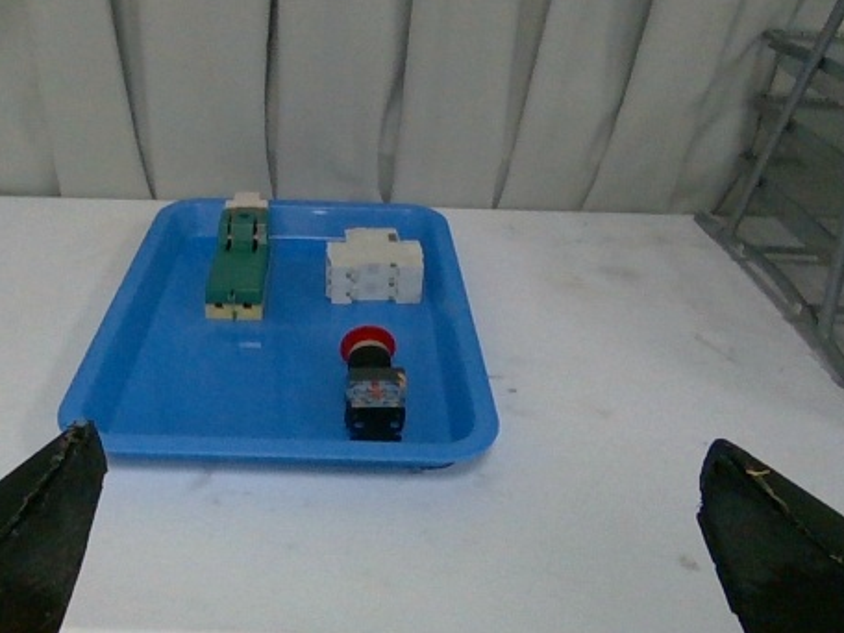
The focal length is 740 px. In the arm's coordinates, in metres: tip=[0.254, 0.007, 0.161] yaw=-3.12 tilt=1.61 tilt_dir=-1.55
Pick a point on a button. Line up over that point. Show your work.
Button: pixel (374, 387)
Spot straight below the gripper: below the picture
Error right in the picture ≈ 0.029 m
Error up in the picture ≈ 0.292 m
Picture right, in the arm's axes = (cos(yaw), sin(yaw)) = (cos(-3.12), sin(-3.12)) = (-1.000, -0.022)
Picture up, in the arm's axes = (-sin(yaw), cos(yaw)) = (0.022, -1.000)
Move = error right × picture right + error up × picture up = 0.029 × (-1.000, -0.022) + 0.292 × (0.022, -1.000) = (-0.023, -0.293) m
New position = tip + move = (0.254, 0.007) + (-0.023, -0.293) = (0.231, -0.286) m
Length of the move = √((-0.023)² + (-0.293)²) = 0.294 m
Lined up before the move (within 0.02 m)? 0.294 ≥ 0.02, so no
